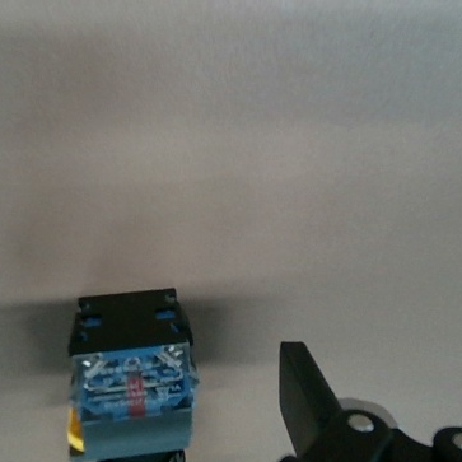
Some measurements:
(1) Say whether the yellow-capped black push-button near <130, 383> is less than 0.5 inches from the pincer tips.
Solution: no
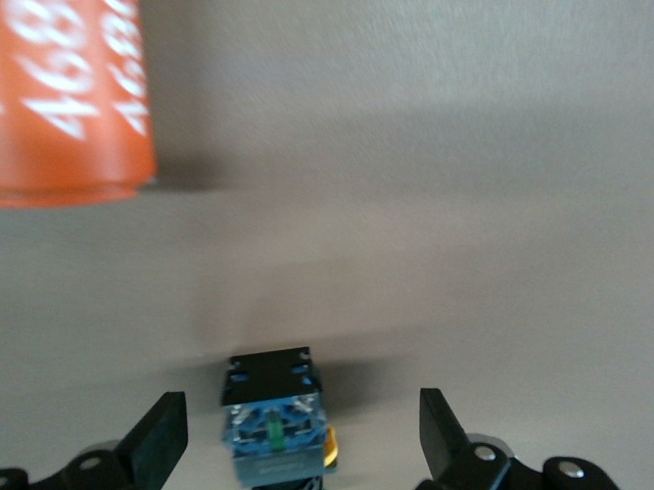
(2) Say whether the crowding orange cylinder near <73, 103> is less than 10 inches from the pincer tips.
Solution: yes
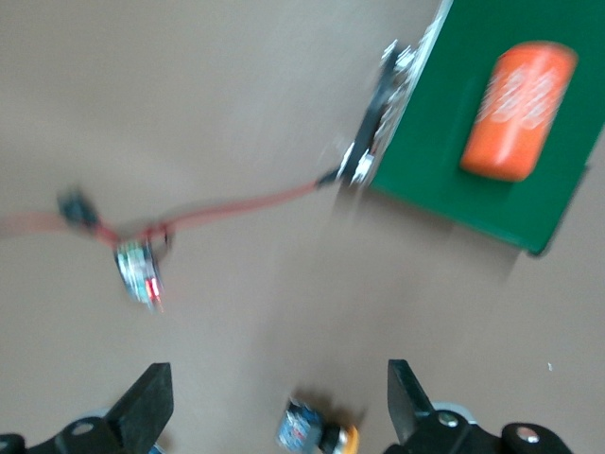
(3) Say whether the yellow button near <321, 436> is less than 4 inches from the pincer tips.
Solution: no
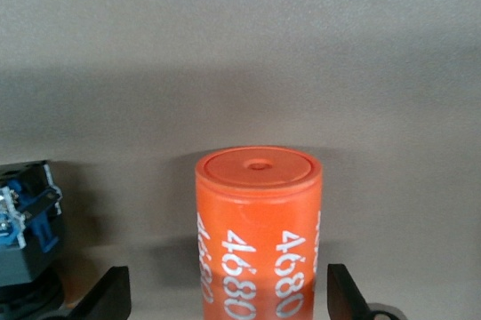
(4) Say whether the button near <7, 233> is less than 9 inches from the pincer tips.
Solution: yes
